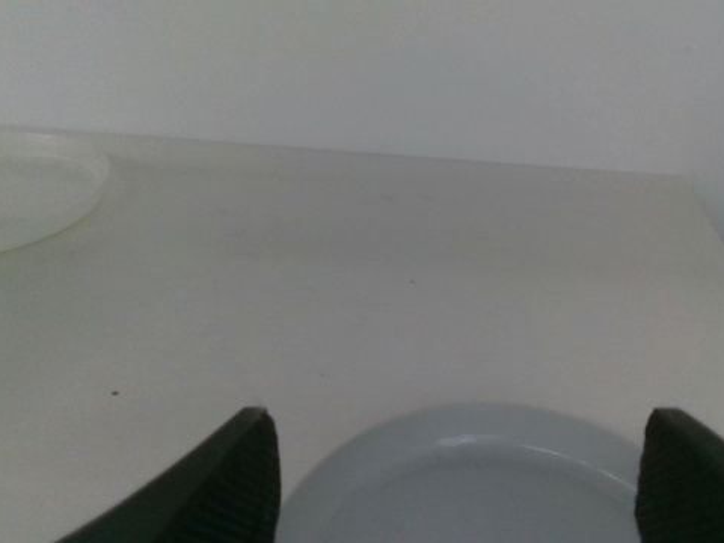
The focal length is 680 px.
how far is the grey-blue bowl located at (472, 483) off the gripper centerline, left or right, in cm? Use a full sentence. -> Laterally, the grey-blue bowl located at (472, 483) lies away from the gripper tips by 1.4 centimeters right.
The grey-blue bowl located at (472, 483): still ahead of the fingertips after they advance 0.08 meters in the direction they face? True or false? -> True
